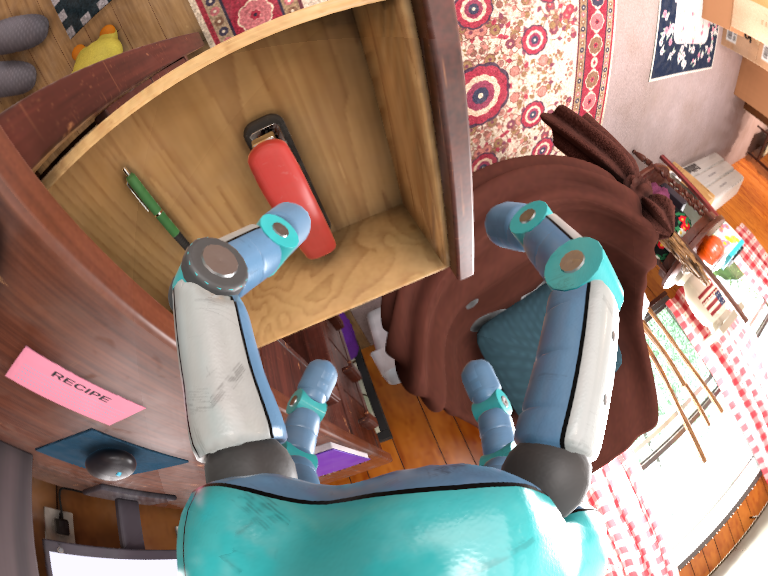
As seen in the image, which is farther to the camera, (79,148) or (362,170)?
(362,170)

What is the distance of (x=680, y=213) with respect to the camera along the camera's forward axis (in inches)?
45.34

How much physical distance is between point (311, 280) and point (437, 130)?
0.196 metres

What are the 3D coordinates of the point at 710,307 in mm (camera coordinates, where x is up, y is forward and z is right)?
(-95, 973, 1597)

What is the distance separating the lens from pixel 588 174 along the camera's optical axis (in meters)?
0.596

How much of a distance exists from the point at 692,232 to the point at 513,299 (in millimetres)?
1152

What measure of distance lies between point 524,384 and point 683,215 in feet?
4.529

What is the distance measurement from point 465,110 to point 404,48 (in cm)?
5.2

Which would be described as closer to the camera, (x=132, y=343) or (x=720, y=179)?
(x=132, y=343)

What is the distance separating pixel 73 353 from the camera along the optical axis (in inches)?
5.78

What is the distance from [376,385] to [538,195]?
4.415 feet

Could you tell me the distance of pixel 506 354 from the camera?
89.8cm

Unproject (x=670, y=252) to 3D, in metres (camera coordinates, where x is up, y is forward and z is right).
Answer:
(0.173, 1.110, 1.400)

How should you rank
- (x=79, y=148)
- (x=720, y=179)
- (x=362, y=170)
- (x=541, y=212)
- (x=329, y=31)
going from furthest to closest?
(x=720, y=179) > (x=362, y=170) > (x=329, y=31) > (x=79, y=148) > (x=541, y=212)

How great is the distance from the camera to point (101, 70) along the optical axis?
0.520ft

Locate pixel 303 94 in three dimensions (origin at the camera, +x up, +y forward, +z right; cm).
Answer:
(16.3, 23.0, -6.8)

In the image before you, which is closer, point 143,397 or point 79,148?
point 79,148

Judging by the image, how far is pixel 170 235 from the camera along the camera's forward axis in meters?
0.277

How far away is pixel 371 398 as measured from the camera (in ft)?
4.859

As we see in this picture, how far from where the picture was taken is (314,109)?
0.799ft

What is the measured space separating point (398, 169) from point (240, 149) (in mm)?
153

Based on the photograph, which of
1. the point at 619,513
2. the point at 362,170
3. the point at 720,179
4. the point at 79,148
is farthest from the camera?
the point at 720,179

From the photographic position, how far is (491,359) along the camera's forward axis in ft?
3.055
